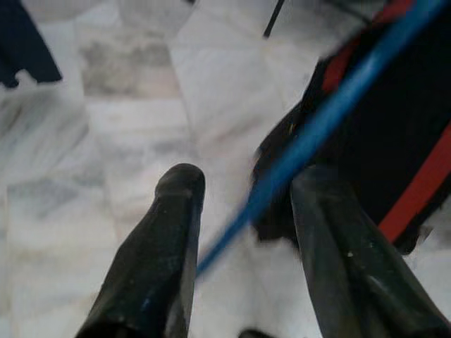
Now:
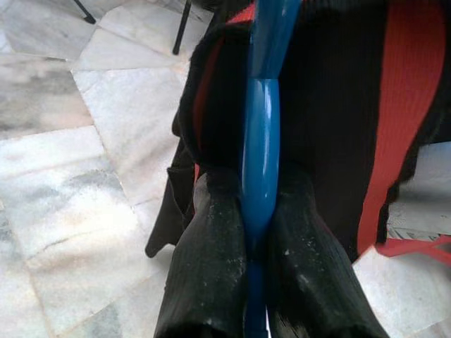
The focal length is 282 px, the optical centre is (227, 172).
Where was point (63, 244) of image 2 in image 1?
[143, 200]
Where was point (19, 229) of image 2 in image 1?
[111, 180]
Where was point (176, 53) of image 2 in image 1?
[267, 36]
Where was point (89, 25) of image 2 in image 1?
[189, 5]
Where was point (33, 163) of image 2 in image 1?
[127, 125]
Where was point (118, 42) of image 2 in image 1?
[213, 22]
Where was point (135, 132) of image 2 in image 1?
[218, 108]
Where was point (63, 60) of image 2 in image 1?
[163, 37]
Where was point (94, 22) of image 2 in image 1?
[193, 2]
